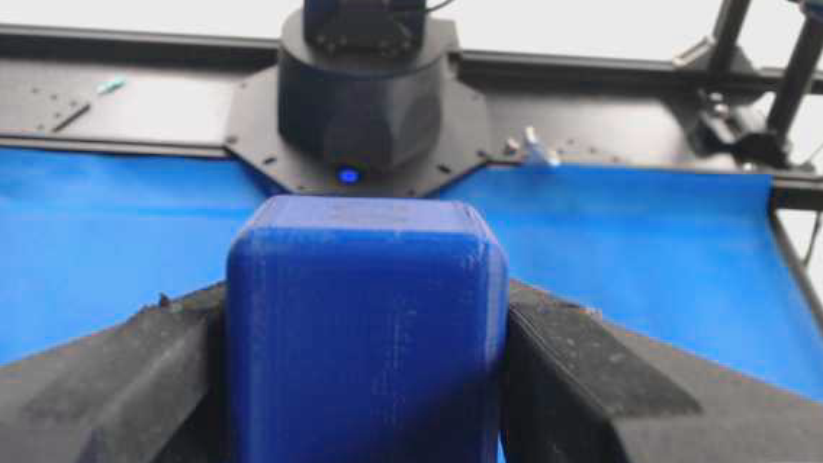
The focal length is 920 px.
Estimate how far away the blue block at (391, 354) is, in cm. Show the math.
True size ≈ 3.8 cm
Edges: (225, 349), (500, 358)
Apparent size = √((500 - 225)² + (358 - 349)²) = 275 px
Depth = focal length · true size / apparent size = 920 · 3.8 / 275 = 12.7 cm
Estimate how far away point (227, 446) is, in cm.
13.4
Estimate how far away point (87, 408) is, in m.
0.10
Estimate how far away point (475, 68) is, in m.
0.80
